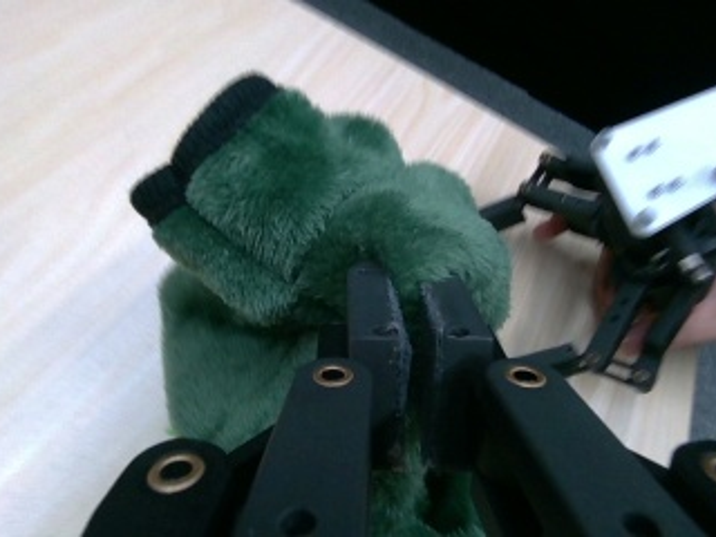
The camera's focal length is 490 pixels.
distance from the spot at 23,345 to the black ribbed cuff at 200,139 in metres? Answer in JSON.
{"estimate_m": 0.168}
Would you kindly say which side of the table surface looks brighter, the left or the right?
The left side
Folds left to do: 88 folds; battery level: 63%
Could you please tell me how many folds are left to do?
There are 88 folds left to do.
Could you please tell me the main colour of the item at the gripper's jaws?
Dark green
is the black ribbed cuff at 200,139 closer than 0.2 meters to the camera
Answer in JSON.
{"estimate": true}
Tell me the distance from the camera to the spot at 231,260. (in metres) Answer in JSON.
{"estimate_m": 0.129}
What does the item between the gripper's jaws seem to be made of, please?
It seems to be made of a soft, fuzzy fabric.
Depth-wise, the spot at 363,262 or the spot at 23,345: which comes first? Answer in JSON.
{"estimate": "spot at 363,262"}
